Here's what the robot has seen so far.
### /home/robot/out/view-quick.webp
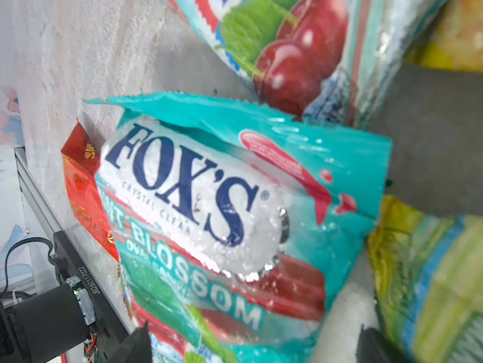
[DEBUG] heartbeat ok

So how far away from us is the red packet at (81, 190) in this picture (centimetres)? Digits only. 23.1
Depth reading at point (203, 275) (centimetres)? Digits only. 9.8
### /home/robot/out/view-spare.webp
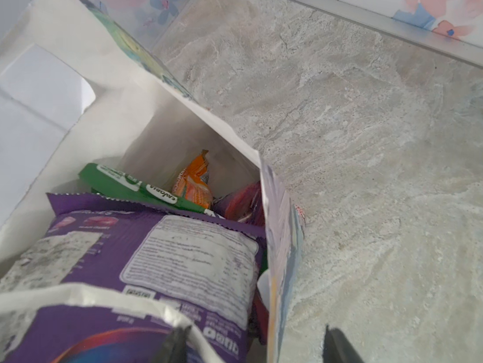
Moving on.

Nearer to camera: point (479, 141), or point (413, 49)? point (479, 141)
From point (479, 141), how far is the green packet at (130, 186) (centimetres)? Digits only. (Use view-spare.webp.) 34.1
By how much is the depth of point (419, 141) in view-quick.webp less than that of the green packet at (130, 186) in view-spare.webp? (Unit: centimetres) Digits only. 10.2
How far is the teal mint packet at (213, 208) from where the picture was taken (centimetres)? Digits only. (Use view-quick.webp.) 9.1
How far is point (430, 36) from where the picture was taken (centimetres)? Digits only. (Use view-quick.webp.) 6.2
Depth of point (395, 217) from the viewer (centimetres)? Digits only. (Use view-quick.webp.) 6.8
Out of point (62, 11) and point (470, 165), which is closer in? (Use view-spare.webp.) point (62, 11)
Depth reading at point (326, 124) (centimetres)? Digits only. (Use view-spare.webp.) 36.0
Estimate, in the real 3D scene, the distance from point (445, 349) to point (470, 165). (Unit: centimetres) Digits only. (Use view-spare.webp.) 17.1
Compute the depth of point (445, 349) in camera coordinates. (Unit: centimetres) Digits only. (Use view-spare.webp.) 25.9
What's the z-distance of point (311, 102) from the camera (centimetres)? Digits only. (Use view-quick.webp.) 7.6
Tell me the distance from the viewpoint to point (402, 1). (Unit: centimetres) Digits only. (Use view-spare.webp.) 36.5
